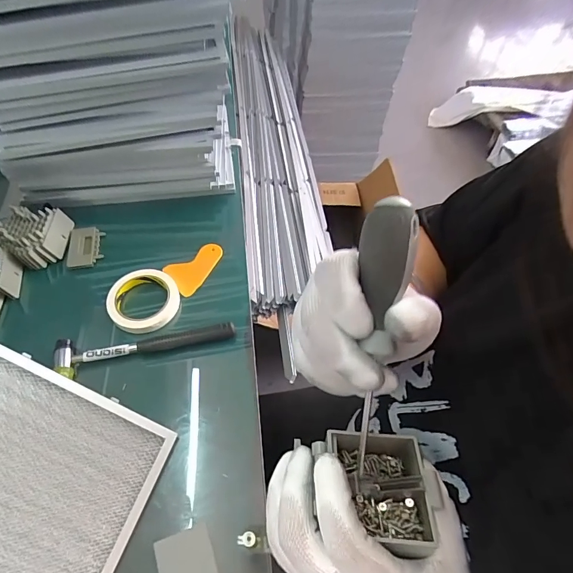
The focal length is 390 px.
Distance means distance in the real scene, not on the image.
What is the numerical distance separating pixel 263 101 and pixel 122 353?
87.6cm

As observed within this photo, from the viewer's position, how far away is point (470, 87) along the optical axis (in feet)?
6.411

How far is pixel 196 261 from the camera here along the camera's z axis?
611mm

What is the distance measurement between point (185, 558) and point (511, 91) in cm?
231.3

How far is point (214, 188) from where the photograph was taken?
68.6 centimetres

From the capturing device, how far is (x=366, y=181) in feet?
4.183

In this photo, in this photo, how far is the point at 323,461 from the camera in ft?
0.712

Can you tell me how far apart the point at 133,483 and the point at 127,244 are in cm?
47.3

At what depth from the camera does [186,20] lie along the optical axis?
0.493 meters

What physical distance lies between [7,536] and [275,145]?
0.956 metres

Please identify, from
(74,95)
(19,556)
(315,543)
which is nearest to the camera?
(315,543)

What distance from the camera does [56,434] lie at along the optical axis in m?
0.388

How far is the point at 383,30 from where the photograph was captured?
1.269 meters

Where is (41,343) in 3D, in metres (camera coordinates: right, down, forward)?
(-0.628, 0.147, 0.924)

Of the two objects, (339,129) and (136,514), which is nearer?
(136,514)

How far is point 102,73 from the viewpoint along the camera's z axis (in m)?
0.503

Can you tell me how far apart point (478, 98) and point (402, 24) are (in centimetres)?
88.1

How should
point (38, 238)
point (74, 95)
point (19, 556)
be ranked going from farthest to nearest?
point (38, 238) > point (74, 95) > point (19, 556)

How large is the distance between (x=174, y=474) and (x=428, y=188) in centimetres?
189.3

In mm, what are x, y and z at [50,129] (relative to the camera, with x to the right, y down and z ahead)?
(-344, -228, 533)

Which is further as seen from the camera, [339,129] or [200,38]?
[339,129]

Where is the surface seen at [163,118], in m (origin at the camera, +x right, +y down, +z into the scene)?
(-0.187, -0.250, 0.568)
